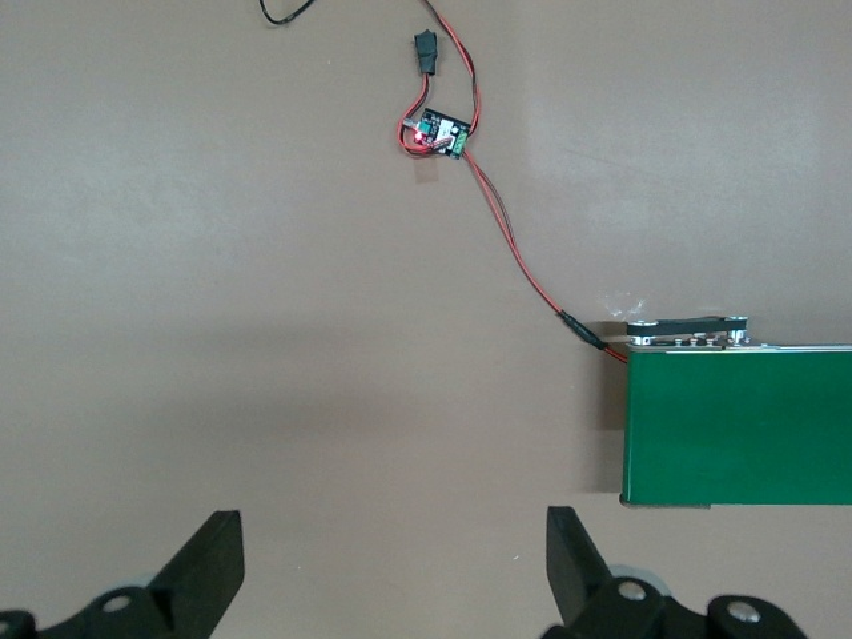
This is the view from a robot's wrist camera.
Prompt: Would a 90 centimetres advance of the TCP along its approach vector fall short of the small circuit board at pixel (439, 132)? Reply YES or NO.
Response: NO

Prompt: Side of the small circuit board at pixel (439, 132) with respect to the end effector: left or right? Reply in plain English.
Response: To reach the small circuit board at pixel (439, 132), the hand has to go right.

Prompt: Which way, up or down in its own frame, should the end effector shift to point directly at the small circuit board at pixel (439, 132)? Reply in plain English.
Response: In gripper coordinates, pointing straight at the small circuit board at pixel (439, 132) requires the gripper to move up.

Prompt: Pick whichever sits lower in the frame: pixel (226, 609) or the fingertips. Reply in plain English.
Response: Pixel (226, 609) is lower in the frame.

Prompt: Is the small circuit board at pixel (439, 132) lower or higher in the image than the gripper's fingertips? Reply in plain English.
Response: In the image, the small circuit board at pixel (439, 132) appears higher than the gripper's fingertips.

